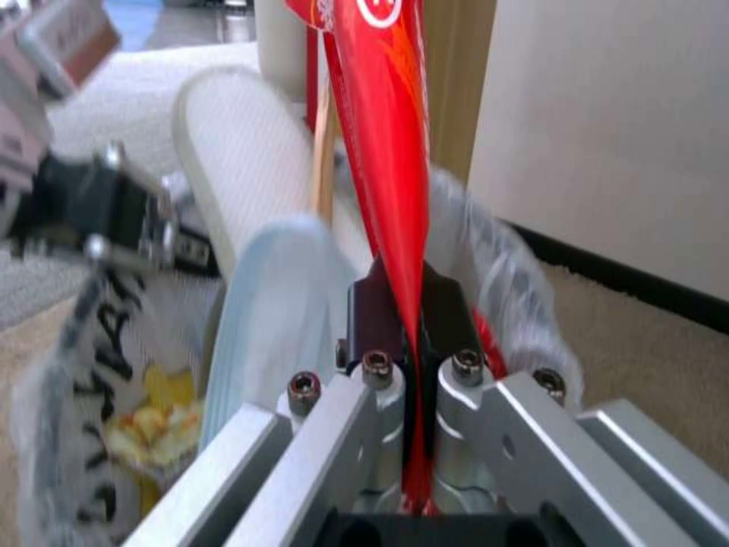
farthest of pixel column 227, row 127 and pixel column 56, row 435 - pixel column 227, row 127
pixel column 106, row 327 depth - 182 mm
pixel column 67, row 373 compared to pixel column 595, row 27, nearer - pixel column 67, row 373
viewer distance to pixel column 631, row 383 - 657 mm
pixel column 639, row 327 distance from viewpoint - 769 mm
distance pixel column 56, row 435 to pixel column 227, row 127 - 150 mm
